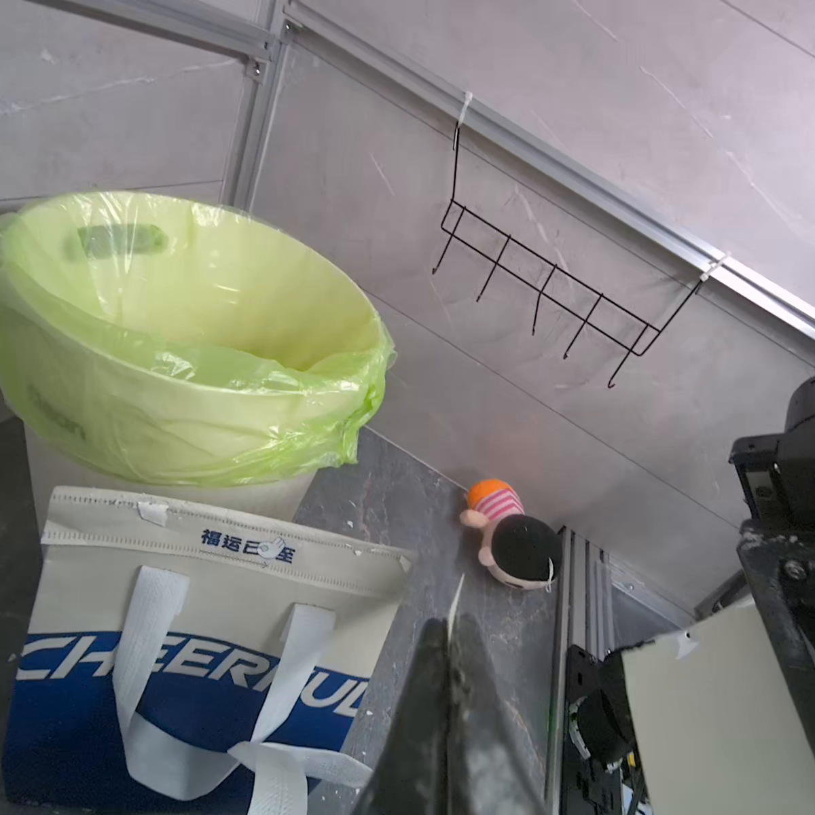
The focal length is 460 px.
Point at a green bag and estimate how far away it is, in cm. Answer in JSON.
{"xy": [186, 349], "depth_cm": 26.9}
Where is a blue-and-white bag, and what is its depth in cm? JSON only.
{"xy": [208, 618], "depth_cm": 27.2}
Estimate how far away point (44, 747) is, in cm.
26.7
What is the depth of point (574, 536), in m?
0.831
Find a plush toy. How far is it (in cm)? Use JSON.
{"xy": [521, 545], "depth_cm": 63.6}
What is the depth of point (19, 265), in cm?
26.1
